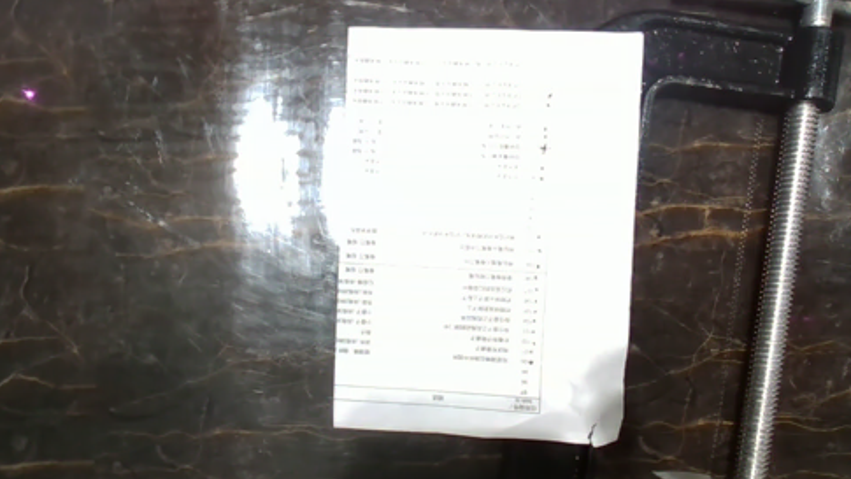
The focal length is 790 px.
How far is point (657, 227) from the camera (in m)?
0.421
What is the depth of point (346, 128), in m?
0.418
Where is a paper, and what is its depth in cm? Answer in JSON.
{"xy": [483, 225], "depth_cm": 41.5}
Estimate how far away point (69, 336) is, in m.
0.425
